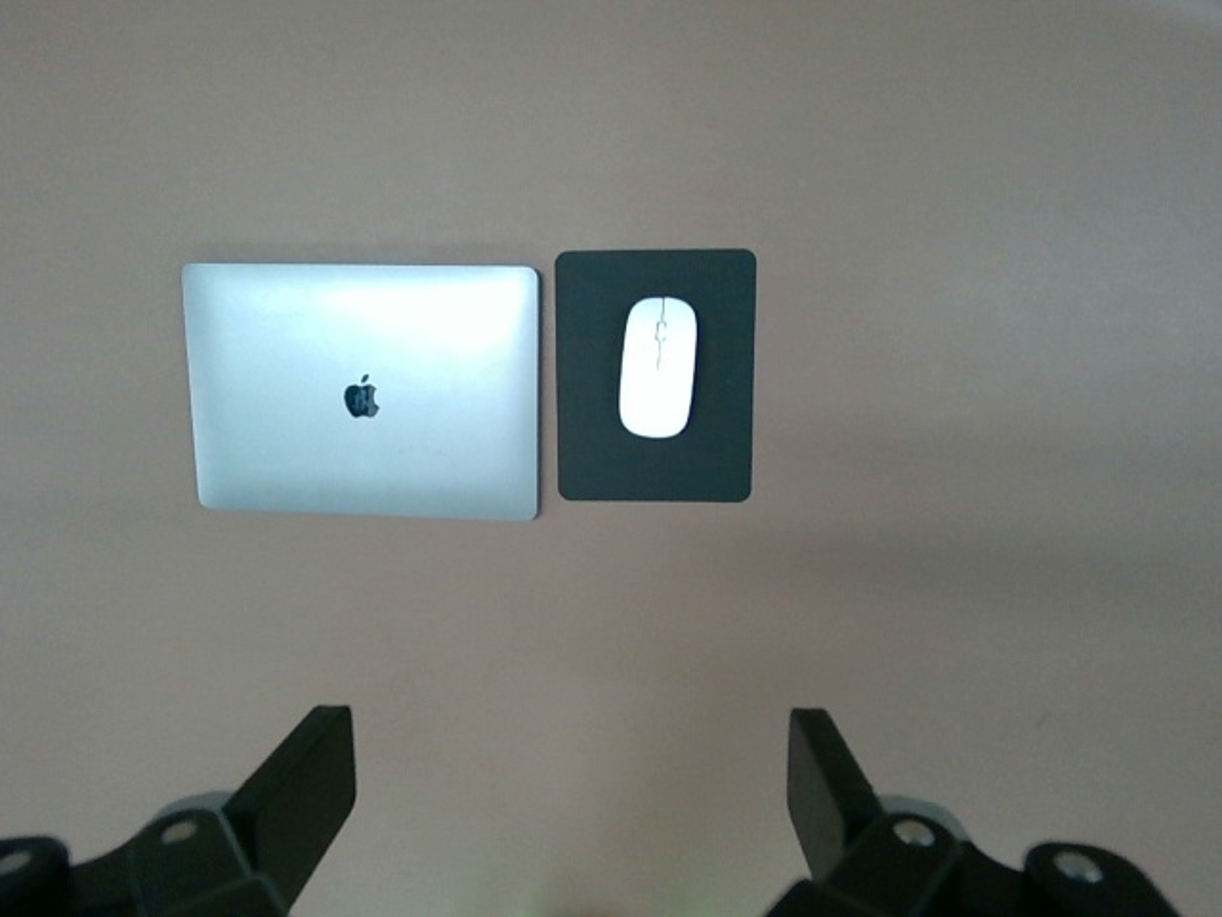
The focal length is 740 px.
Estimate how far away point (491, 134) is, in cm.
59.4
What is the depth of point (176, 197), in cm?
61.7
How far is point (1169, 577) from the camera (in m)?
0.62
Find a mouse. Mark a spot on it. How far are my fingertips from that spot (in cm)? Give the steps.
Where the fingertips would meet: at (570, 746), depth ≈ 16.4 cm
Mouse: at (659, 333), depth ≈ 59.9 cm
Forward = object depth - fingertip depth = 59.9 - 16.4 = 43.5 cm
Right of the fingertips ≈ 4.5 cm
Down from the fingertips ≈ -17.0 cm
Straight-line distance = sqrt(forward^2 + right^2 + down^2) = sqrt(43.5^2 + 4.5^2 + (-17.0)^2) = 46.9 cm
